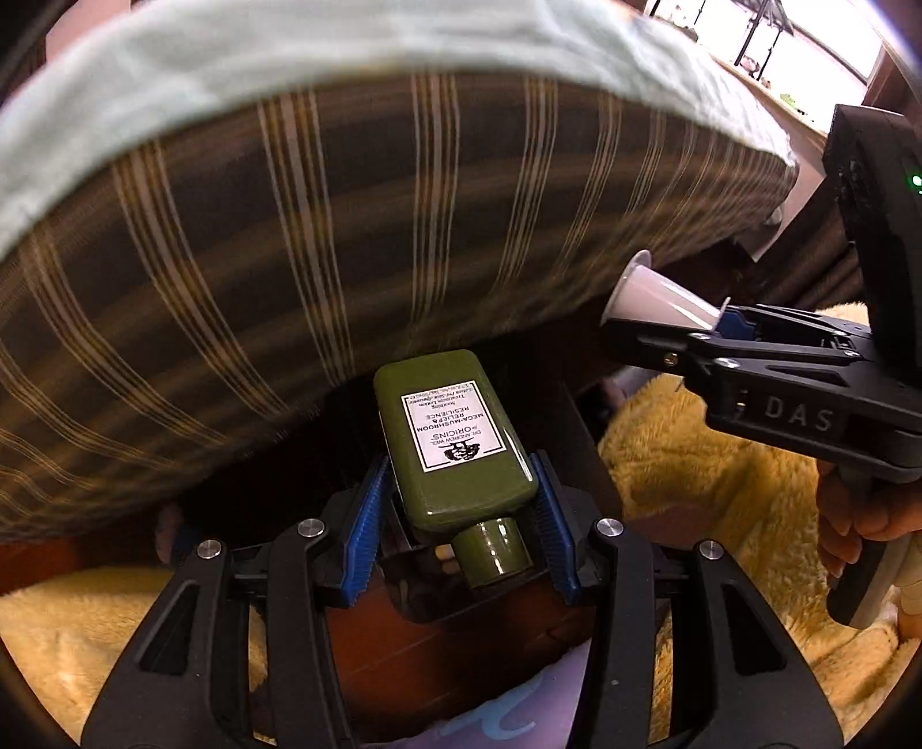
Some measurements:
Question: How far into the scene is the dark green bottle, counting from the camera?
Answer: 9.9 centimetres

Question: Grasp planning: width of the dark green bottle?
Answer: 3.9 centimetres

